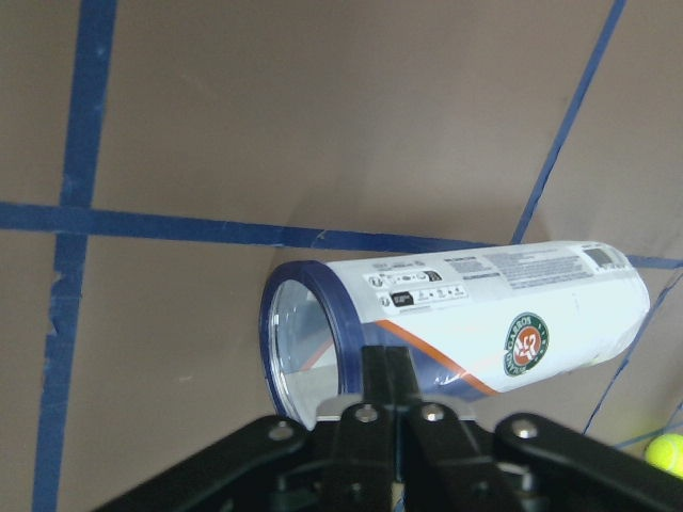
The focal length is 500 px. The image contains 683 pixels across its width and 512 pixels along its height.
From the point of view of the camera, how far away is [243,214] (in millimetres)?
207

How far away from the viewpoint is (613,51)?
0.278 m

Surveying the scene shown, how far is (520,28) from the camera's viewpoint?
0.778 ft

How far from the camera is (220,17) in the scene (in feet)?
0.556

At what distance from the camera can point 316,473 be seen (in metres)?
0.085

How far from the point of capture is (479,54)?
0.762 ft

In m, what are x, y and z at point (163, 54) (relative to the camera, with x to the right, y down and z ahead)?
(-0.062, -0.067, 0.166)

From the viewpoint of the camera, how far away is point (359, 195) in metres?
0.233

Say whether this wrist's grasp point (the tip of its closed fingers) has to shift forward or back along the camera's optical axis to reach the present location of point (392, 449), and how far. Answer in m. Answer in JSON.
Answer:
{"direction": "back", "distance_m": 0.058}

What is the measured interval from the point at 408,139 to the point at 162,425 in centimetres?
17.7

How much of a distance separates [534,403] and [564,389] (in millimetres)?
39

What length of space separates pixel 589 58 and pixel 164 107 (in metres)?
0.225

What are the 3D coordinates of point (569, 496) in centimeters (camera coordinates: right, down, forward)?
(4.2, 4.7, 9.6)

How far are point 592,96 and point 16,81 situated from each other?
27.9 centimetres

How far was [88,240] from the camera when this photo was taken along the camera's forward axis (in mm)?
180

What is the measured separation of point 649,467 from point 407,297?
0.112m

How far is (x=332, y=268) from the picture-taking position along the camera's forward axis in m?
0.198

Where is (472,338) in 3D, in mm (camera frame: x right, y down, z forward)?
(50, 35, 204)

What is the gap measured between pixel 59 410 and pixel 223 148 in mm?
127

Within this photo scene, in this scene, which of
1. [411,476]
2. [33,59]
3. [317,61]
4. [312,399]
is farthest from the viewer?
[312,399]

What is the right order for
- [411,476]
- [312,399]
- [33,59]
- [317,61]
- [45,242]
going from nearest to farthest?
[411,476] → [33,59] → [45,242] → [317,61] → [312,399]

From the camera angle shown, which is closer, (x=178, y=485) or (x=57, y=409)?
(x=178, y=485)

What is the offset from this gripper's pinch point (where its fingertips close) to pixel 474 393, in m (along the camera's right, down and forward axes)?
(0.041, 0.020, 0.052)

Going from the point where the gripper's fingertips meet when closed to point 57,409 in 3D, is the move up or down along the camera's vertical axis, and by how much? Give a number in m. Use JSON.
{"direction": "down", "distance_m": 0.025}

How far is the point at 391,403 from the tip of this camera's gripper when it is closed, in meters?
0.040

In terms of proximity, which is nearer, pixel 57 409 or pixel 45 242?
pixel 45 242

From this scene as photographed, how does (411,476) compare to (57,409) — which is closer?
(411,476)
